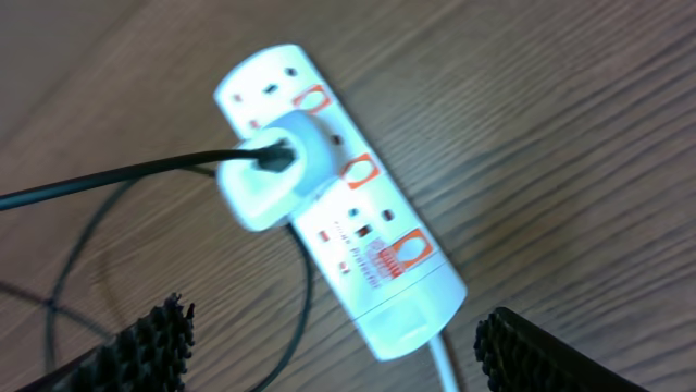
<question>Along the gripper's forward direction, how far do the fingertips have left to the white plug at (266, 195) (centimetres)? A rough figure will do. Number only.</question>
<answer>11</answer>
<question>Lateral offset, tool tip to the white plug at (266, 195) (centimetres)? A rough figure will do. Number only. Count right as positive.</question>
<answer>-4</answer>
